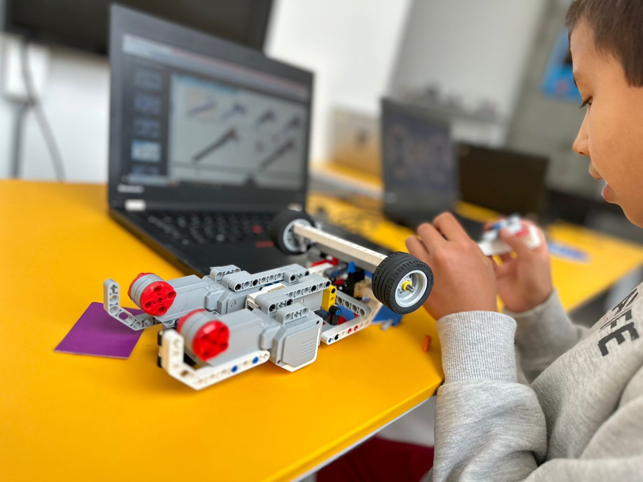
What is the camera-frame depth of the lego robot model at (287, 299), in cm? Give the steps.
Opposite edges: (160, 367), (426, 263)
Actual span across the view: about 25.4 cm
Apparent span = sqrt((426 - 160)^2 + (367 - 263)^2) = 286 px
Focal length: about 430 px
Depth = focal length * actual span / apparent span = 430 * 25.4 / 286 = 38.2 cm
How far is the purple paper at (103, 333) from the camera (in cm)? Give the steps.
Opposite edges: (75, 322), (128, 357)
Actual span across the view: about 5.8 cm
Apparent span = sqrt((128 - 75)^2 + (357 - 322)^2) = 64 px
Depth = focal length * actual span / apparent span = 430 * 5.8 / 64 = 39.0 cm
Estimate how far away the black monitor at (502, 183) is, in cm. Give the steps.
Opposite edges: (458, 179), (546, 179)
Actual span across the view: about 27.8 cm
Apparent span = 546 - 458 = 88 px
Depth = focal length * actual span / apparent span = 430 * 27.8 / 88 = 135.8 cm
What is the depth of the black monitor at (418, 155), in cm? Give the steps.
Opposite edges: (415, 106), (419, 212)
Actual span across the view: about 28.4 cm
Apparent span = sqrt((419 - 415)^2 + (212 - 106)^2) = 106 px
Depth = focal length * actual span / apparent span = 430 * 28.4 / 106 = 115.2 cm
